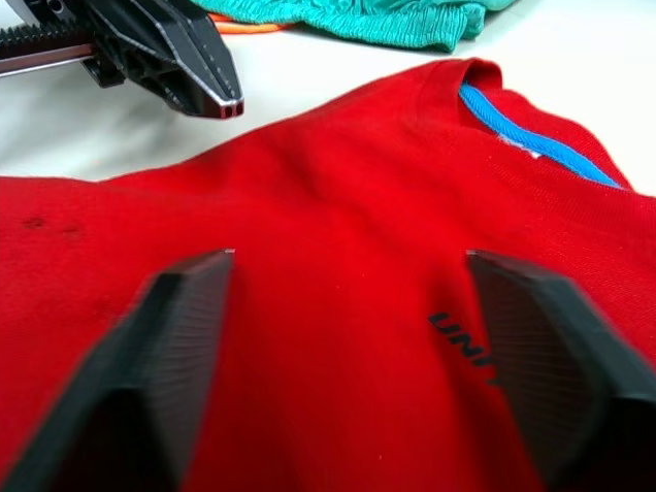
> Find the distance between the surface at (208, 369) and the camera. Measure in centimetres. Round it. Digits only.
8
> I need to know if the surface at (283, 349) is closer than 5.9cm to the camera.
nope
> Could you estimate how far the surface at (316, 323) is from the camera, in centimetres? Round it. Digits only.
10
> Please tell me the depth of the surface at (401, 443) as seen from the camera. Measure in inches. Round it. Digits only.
3
